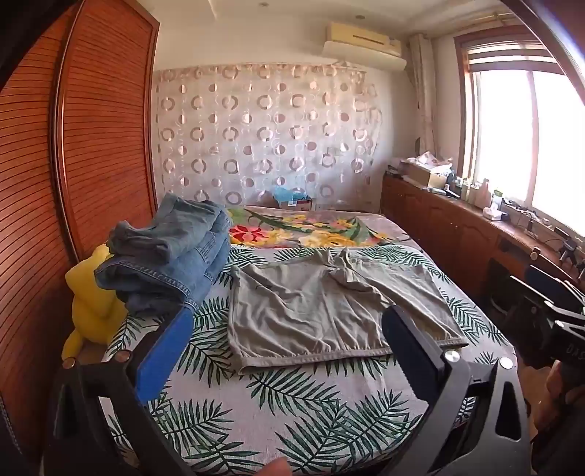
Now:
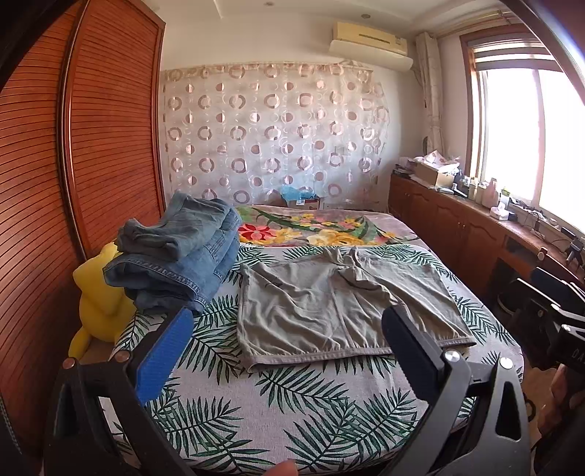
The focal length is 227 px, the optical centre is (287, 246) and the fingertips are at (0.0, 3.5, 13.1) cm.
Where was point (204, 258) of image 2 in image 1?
[195, 260]
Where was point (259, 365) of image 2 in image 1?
[250, 367]
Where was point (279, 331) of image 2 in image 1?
[269, 333]
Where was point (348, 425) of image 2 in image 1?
[339, 427]
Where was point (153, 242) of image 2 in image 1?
[144, 245]
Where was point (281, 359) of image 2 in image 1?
[271, 362]
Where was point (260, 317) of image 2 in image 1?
[251, 319]
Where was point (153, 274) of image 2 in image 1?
[144, 276]
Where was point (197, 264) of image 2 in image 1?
[188, 267]
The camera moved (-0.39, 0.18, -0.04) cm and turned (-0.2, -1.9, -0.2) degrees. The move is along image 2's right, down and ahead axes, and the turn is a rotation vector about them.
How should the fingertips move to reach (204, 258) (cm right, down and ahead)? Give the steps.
Match in image 1: (195, 260)
Lens distortion: small
Without the rotation = (195, 260) rotated by (0.2, 1.9, 0.2) degrees = (204, 259)
Shift in y = 259 − 258 = 1 px, too small to triangulate
Depth ≈ 34.3 cm
Right of the camera ≈ -13.1 cm
Down from the camera ≈ 1.9 cm
From the fingertips = (right, down, depth) − fingertips = (-13.1, 1.9, 34.3) − (0.0, 3.5, 13.1) = (-13.1, -1.6, 21.2) cm
Between the fingers? no
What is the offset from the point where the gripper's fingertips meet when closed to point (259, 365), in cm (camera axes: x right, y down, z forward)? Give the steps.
Match in image 1: (250, 367)
Lens distortion: too large to triangulate
Depth ≈ 25.9 cm
Right of the camera ≈ -3.5 cm
Down from the camera ≈ 15.1 cm
From the fingertips = (right, down, depth) − fingertips = (-3.5, 15.1, 25.9) − (0.0, 3.5, 13.1) = (-3.5, 11.6, 12.8) cm
Between the fingers? no
